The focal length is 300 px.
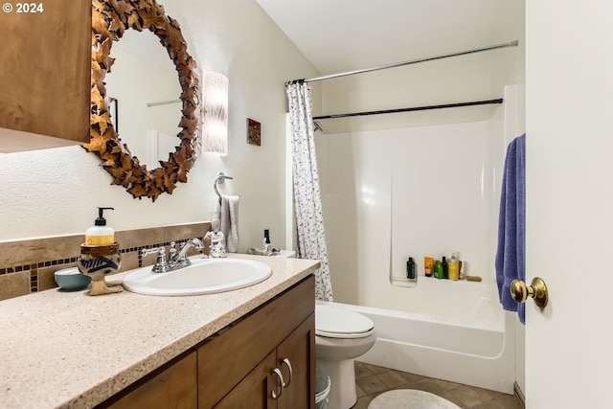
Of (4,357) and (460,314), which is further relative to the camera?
(460,314)

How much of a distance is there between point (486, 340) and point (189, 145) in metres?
2.00

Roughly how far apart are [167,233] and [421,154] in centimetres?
236

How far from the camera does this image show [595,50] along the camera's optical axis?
0.48 meters

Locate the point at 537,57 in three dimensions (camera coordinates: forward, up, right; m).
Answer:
(0.70, 0.34, 0.53)

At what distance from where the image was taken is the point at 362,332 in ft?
5.03

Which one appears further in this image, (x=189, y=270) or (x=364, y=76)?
(x=364, y=76)

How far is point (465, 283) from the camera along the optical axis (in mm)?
2578

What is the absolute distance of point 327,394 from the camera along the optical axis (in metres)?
1.42

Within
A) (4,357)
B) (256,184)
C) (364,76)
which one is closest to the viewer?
(4,357)

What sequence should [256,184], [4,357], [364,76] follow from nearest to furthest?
[4,357] < [256,184] < [364,76]

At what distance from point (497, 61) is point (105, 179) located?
288cm

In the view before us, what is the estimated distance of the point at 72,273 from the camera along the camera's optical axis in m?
0.87

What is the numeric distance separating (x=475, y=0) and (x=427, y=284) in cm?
215

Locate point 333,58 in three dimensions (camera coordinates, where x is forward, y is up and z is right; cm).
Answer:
(275, 131, 25)

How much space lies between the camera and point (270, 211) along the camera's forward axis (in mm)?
2145

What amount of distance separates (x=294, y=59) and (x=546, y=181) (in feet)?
7.46

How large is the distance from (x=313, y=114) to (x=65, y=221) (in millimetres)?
2467

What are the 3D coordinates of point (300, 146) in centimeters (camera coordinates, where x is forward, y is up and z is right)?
(228, 44, -5)

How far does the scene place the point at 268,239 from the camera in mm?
1878

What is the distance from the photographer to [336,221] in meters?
3.15

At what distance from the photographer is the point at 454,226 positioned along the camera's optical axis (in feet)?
8.98

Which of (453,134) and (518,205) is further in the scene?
(453,134)
